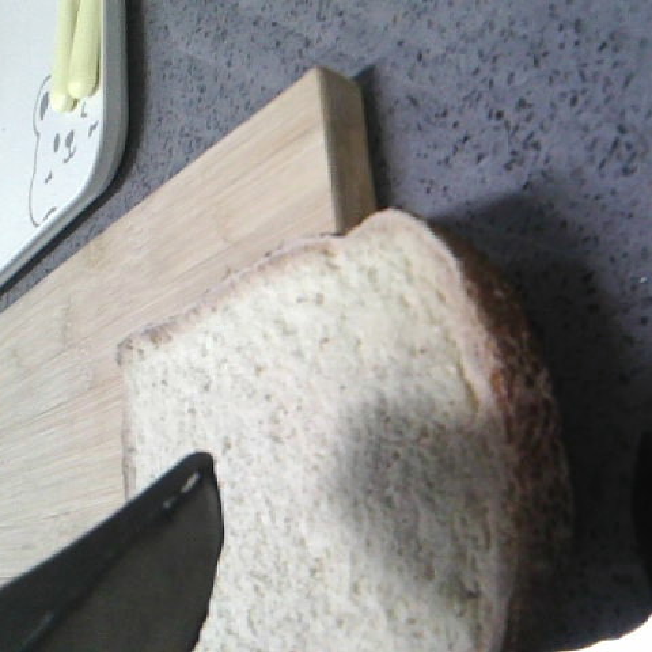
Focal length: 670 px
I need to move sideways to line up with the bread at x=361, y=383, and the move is 0.015m left.
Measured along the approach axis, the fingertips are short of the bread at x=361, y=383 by 0.027m.
